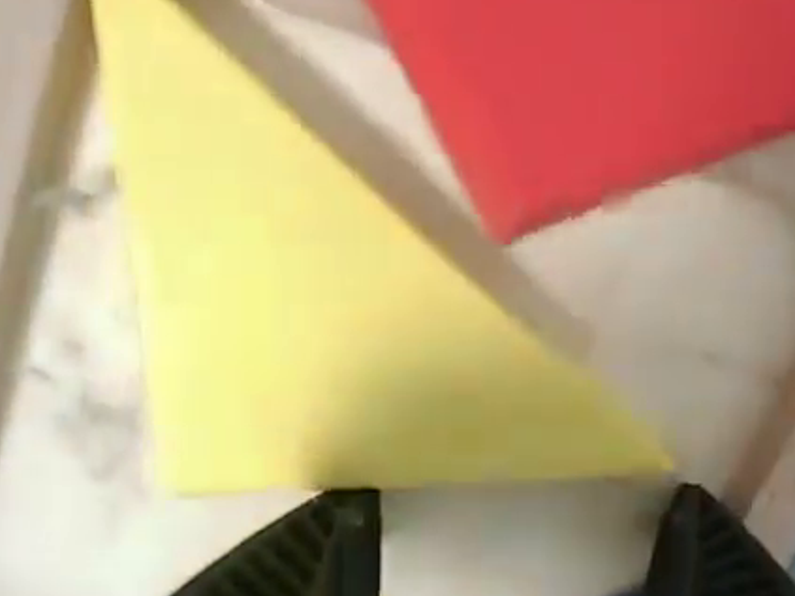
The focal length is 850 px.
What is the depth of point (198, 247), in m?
0.113
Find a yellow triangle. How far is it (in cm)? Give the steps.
Pixel: (292, 309)
Endpoints: (154, 449), (381, 201)
Size in pixels = sqrt((381 - 154)^2 + (449 - 201)^2) = 336 px
Real size ≈ 4.8 cm
Depth = focal length * real size / size in pixels = 850 * 4.8 / 336 = 12.1 cm
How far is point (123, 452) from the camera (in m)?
0.124
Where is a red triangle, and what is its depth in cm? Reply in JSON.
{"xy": [628, 46], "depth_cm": 10.0}
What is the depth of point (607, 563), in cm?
13.0
